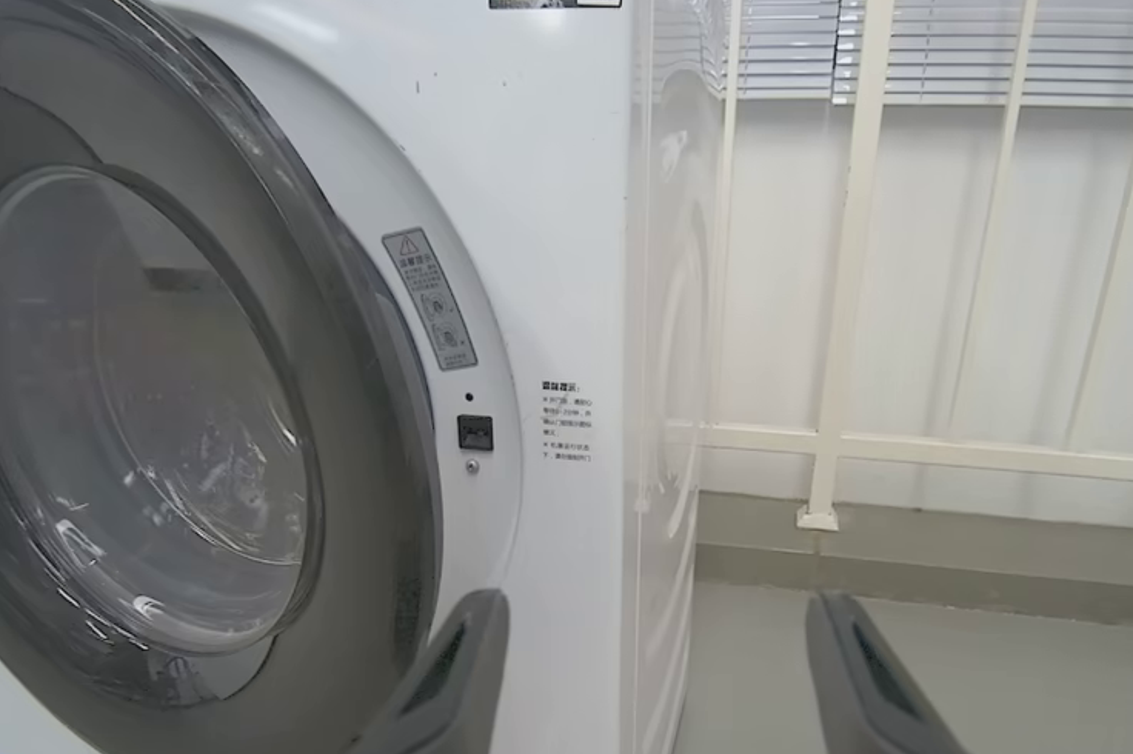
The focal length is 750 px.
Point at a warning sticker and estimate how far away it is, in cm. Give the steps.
Position in the image: (411, 257)
Edges: (401, 231), (463, 367)
Apparent size = sqrt((463 - 401)^2 + (367 - 231)^2) = 149 px
True size: about 8.4 cm
Depth = focal length * true size / apparent size = 750 * 8.4 / 149 = 42.3 cm
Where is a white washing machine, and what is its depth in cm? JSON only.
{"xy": [247, 196], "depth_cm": 34.5}
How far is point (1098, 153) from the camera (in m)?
1.112
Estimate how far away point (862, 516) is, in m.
1.368
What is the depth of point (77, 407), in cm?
54.3
